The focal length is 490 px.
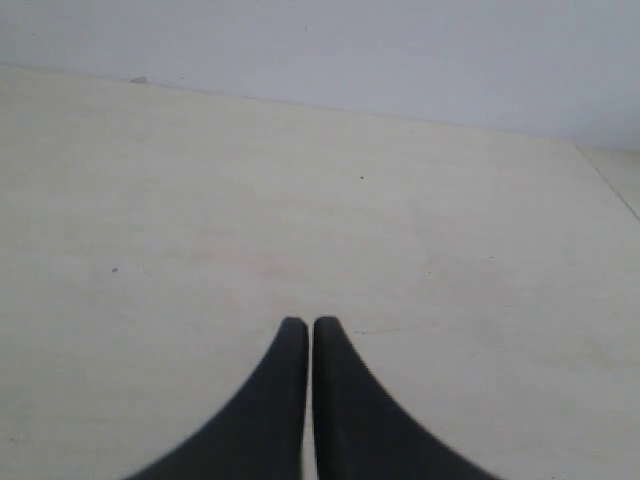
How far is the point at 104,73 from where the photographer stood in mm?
662

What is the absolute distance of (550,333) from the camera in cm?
38.6

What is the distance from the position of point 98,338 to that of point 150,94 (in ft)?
1.371

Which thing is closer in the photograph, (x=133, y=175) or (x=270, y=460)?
(x=270, y=460)

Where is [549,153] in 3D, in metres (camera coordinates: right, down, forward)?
(0.312, -0.088, 0.672)

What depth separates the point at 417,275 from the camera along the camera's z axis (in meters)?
0.421

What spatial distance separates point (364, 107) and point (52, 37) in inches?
16.19

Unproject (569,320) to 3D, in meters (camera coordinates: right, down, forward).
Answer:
(0.203, 0.082, 0.402)

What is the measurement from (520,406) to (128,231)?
0.327 m

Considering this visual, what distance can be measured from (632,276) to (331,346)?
1.522 ft

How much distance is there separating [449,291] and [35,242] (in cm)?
33.5

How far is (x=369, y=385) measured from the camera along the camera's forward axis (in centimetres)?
8.5

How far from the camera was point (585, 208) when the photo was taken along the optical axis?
556mm

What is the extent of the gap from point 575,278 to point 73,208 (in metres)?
0.450

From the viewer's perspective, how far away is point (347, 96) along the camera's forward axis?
26.65 inches

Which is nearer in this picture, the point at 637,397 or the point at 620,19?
the point at 637,397

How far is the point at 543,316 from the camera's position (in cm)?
40.1

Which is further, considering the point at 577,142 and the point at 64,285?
the point at 577,142

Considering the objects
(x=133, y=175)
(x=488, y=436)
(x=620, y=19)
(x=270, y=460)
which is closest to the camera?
(x=270, y=460)

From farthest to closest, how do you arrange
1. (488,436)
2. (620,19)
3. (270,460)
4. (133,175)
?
1. (620,19)
2. (133,175)
3. (488,436)
4. (270,460)

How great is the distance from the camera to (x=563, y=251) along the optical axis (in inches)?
18.95

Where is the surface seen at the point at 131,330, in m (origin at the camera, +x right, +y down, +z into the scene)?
(-0.126, 0.075, 0.334)

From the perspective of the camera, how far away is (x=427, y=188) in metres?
0.547
